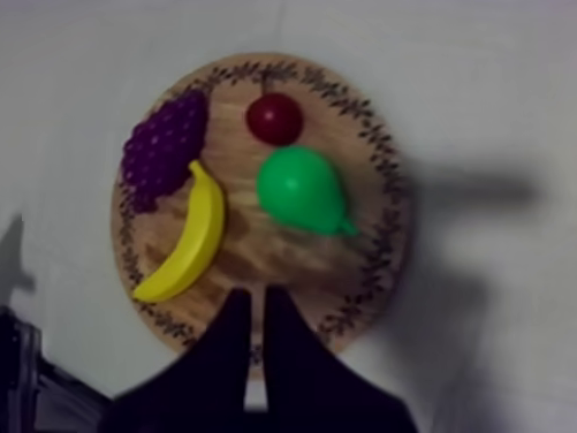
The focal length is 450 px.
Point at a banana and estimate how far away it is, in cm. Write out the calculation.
Pixel: (187, 236)
Edges: (161, 301), (215, 181)
Size in pixels = √((215 − 161)² + (301 − 181)²) = 132 px
True size ≈ 12.4 cm
Distance = focal length × true size / size in pixels = 450 × 12.4 / 132 = 42.3 cm
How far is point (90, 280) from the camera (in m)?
0.485
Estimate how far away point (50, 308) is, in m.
0.510
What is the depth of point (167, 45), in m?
0.468
